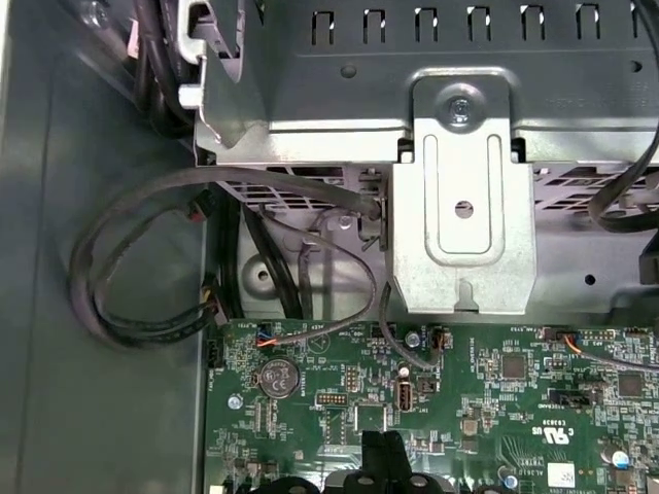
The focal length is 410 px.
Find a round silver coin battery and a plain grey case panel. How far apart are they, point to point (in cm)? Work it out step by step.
Round silver coin battery: pixel (276, 378), depth ≈ 21.3 cm
Plain grey case panel: pixel (62, 391), depth ≈ 11.5 cm
Gap in the image plane ≈ 5.5 cm
Depth gap = 21.3 - 11.5 = 9.8 cm
Straight-line distance = √(gap in the image plane² + depth gap²) = √(5.5² + 9.8²) = 11.2 cm
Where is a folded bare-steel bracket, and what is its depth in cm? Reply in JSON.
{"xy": [462, 206], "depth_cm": 13.0}
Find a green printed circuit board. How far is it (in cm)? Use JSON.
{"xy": [494, 413], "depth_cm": 20.5}
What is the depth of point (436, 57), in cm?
12.9
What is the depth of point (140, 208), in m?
0.14
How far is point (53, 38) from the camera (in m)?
0.10
